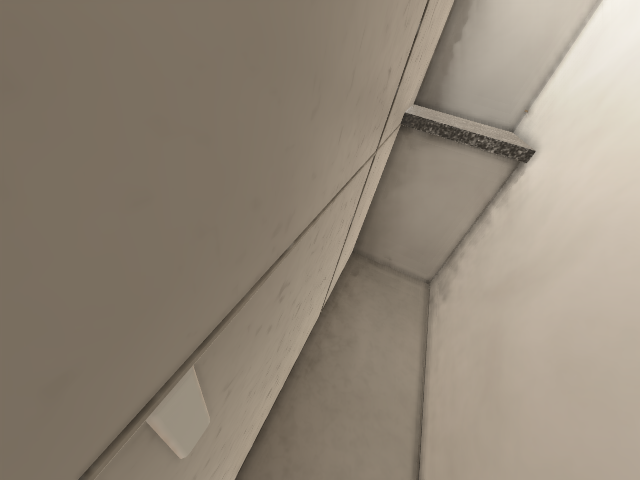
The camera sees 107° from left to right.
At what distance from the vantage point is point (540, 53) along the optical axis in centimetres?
103.9

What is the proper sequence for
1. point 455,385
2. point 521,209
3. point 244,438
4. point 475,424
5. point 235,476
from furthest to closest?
point 521,209
point 455,385
point 235,476
point 475,424
point 244,438

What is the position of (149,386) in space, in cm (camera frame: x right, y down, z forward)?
(-10.2, 8.8, 14.3)

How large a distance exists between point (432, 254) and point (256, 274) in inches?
52.60

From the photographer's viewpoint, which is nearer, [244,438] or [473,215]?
[244,438]

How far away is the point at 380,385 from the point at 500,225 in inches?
31.35

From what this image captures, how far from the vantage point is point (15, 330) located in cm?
7.1

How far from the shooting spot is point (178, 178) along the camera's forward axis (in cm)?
10.3

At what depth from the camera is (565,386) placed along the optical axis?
44.5 cm

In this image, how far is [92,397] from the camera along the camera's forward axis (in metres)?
0.107

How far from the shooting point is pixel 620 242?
45.9 centimetres

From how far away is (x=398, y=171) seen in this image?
47.04 inches

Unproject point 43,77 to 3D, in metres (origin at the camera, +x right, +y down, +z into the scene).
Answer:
(-0.066, -0.039, 0.057)

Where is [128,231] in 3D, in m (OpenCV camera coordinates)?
(-0.074, -0.003, 0.092)

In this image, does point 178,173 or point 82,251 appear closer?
point 82,251

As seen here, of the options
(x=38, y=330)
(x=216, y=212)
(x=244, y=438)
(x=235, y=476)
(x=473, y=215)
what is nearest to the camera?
(x=38, y=330)

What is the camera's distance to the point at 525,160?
93.6 centimetres

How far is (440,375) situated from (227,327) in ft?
3.187

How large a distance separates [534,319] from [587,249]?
19.4cm

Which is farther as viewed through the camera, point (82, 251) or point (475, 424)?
point (475, 424)

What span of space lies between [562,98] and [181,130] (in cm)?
133.5

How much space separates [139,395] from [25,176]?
0.134 meters

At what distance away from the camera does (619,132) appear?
570 millimetres
